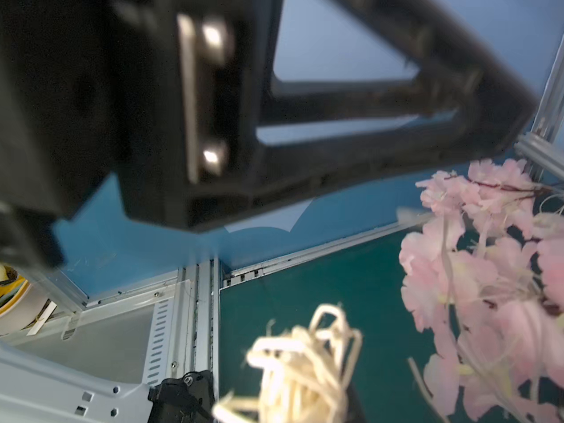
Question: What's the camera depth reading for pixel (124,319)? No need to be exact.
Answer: 62 centimetres

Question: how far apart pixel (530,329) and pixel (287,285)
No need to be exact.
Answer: 47 centimetres

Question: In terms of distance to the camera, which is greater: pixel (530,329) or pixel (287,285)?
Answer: pixel (287,285)

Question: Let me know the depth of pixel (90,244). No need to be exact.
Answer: 59 centimetres

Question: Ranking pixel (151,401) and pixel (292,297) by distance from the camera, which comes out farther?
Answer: pixel (292,297)

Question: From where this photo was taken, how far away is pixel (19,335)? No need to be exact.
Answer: 65 centimetres

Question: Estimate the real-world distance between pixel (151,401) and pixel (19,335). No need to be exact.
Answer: 51 centimetres

